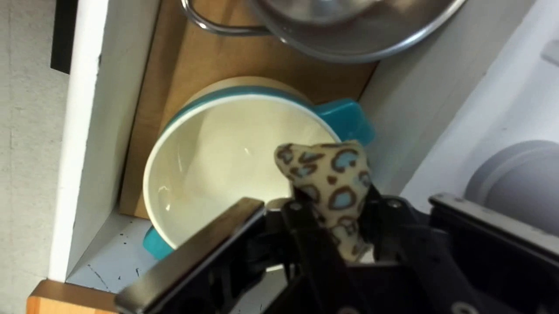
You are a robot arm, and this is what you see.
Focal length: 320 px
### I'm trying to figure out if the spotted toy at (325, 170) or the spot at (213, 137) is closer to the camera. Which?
The spotted toy at (325, 170).

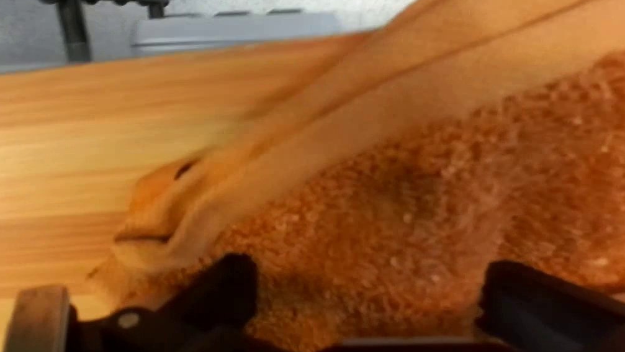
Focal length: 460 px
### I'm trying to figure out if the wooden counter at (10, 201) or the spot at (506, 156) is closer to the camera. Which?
The spot at (506, 156).

